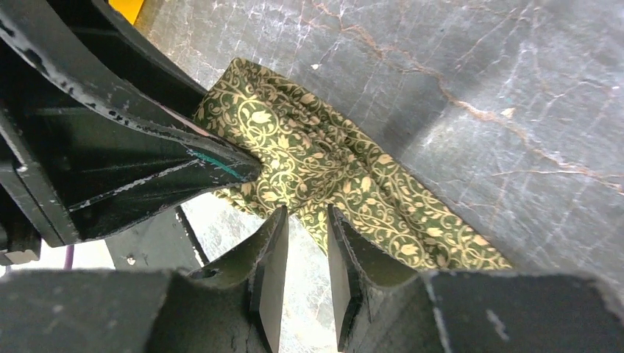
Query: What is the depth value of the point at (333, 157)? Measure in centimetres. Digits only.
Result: 15.7
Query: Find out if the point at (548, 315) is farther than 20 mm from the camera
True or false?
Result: true
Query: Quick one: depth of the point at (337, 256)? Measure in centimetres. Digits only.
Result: 10.1
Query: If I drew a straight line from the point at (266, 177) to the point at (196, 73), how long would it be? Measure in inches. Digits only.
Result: 5.6
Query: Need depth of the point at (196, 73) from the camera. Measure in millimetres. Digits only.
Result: 251
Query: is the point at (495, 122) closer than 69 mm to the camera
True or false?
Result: false
